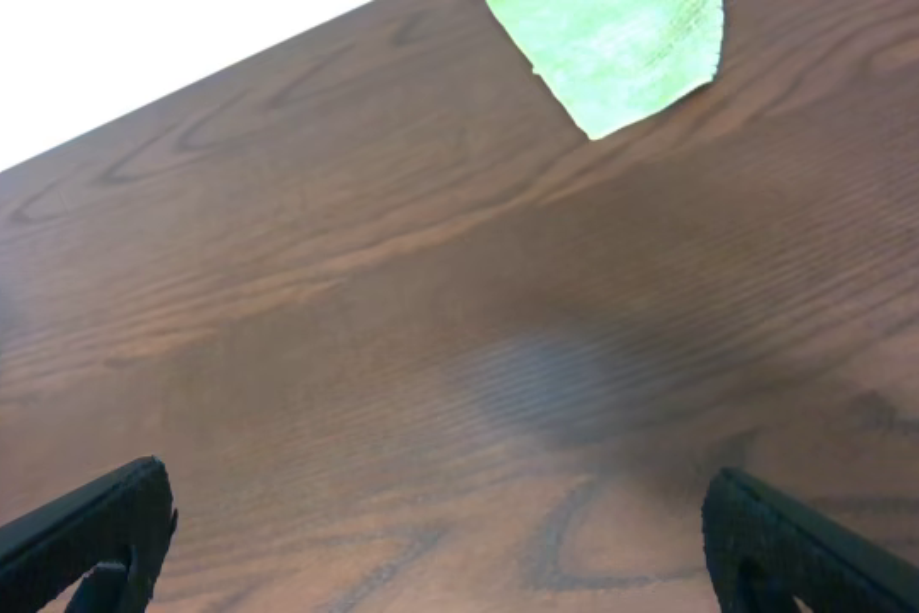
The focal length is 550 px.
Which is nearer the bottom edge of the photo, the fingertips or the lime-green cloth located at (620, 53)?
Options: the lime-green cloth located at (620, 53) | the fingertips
the fingertips
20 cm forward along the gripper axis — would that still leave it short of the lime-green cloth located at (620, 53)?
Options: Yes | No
Yes
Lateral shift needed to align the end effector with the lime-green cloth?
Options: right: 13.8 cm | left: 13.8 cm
right: 13.8 cm
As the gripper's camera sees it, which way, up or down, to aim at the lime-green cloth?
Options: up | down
up
